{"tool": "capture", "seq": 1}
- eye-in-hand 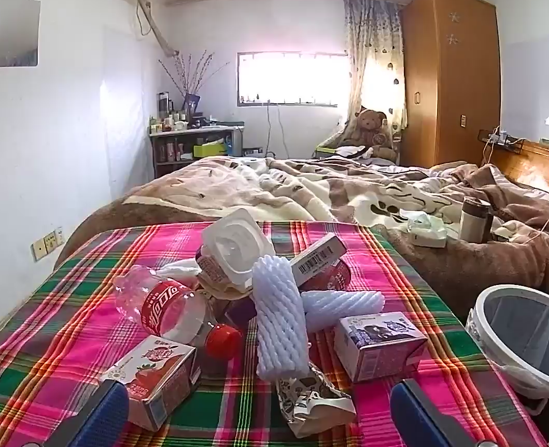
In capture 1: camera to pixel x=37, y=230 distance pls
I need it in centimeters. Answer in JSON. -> {"answer_cm": 120.4}
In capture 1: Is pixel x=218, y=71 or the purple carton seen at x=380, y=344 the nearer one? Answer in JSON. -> {"answer": "purple carton seen at x=380, y=344"}
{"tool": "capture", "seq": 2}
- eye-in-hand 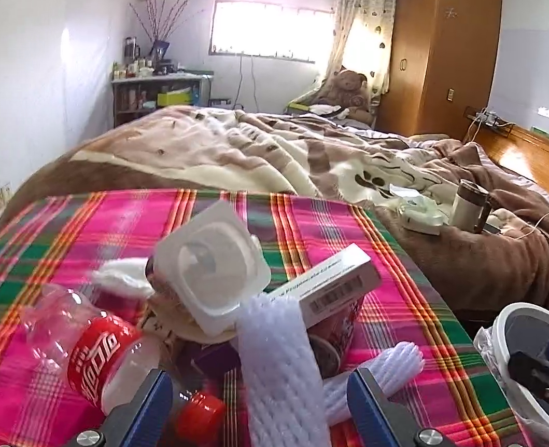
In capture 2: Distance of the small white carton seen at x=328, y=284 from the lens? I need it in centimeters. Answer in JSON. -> {"answer_cm": 18.8}
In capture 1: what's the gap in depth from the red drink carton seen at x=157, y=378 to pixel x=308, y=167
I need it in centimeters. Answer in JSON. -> {"answer_cm": 126.5}
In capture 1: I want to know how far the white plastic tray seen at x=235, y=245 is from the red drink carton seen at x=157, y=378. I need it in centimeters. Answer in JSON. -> {"answer_cm": 14.0}
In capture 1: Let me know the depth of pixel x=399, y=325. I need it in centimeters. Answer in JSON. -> {"answer_cm": 26.3}
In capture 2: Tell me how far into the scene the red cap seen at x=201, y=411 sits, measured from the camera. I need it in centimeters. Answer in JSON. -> {"answer_cm": 14.2}
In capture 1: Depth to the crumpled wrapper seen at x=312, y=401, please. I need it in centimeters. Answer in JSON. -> {"answer_cm": 19.0}
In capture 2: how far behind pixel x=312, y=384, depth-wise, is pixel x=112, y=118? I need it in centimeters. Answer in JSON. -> {"answer_cm": 197.3}
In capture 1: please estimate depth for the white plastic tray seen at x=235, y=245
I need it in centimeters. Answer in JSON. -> {"answer_cm": 29.6}
